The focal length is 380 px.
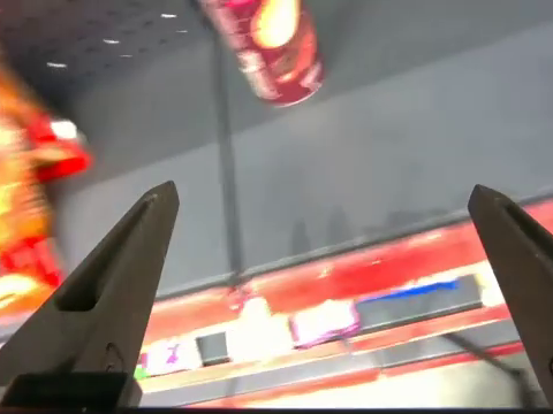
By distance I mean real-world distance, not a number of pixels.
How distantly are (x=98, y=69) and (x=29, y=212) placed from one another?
0.198 meters

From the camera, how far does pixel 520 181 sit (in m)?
0.239

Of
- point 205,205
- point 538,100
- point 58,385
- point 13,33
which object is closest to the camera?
point 58,385

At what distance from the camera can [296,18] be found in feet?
0.900

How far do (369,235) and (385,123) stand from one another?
0.096 m

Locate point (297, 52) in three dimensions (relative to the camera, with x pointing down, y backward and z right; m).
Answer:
(-0.120, -0.294, 0.017)

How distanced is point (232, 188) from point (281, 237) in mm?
69

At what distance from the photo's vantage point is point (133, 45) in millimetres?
444

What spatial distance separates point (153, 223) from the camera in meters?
0.105

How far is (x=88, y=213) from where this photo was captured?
1.245ft

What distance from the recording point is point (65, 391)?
0.203 feet

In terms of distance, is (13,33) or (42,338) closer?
(42,338)

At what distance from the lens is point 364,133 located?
0.982 feet

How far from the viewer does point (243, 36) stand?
0.941 feet

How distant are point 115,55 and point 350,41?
0.278 m

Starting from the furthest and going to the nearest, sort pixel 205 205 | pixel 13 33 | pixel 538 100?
pixel 13 33
pixel 205 205
pixel 538 100

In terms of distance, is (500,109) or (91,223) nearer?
(500,109)

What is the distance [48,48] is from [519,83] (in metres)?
0.476

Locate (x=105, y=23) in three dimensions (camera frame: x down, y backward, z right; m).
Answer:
(-0.199, -0.422, -0.185)

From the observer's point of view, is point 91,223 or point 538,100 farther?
point 91,223

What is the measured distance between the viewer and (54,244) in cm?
37.8

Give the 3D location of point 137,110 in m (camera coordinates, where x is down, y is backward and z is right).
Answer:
(-0.105, -0.424, -0.151)

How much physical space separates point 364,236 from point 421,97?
126 mm
